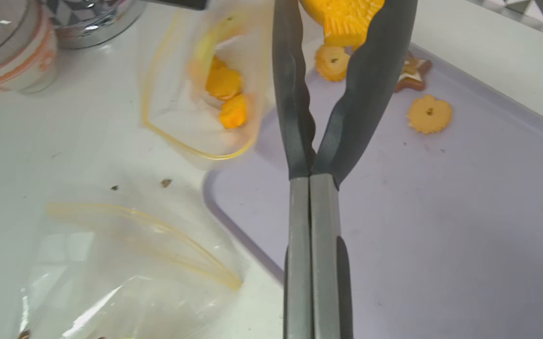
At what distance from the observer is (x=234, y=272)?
27.8cm

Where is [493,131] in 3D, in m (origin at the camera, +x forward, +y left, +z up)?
(0.313, -0.219, 0.034)

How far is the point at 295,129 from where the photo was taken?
110 millimetres

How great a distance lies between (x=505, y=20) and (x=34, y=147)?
0.545 meters

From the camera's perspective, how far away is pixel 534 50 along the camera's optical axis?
354 mm

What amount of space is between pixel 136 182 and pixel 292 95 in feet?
0.857

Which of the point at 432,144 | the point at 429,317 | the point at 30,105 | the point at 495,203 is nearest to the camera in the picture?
the point at 429,317

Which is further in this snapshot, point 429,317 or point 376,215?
point 376,215

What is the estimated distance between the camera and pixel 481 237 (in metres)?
0.267

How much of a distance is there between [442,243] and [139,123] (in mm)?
324

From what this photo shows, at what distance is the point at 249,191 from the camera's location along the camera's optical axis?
311 millimetres

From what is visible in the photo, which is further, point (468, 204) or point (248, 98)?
point (248, 98)

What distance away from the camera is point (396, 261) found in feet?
0.870

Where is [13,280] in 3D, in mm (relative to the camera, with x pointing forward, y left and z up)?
(304, 239, -97)

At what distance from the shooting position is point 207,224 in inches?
11.86

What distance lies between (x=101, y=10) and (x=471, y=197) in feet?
1.590

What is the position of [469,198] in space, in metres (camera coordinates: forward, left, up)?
(0.284, -0.179, -0.025)

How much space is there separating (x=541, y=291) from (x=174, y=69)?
16.27 inches

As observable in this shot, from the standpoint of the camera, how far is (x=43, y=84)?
1.332ft

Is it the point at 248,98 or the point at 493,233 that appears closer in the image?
the point at 493,233

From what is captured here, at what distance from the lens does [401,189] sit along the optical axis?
0.295m

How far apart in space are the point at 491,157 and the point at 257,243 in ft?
0.765

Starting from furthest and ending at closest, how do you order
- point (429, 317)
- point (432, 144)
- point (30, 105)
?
point (30, 105) > point (432, 144) > point (429, 317)
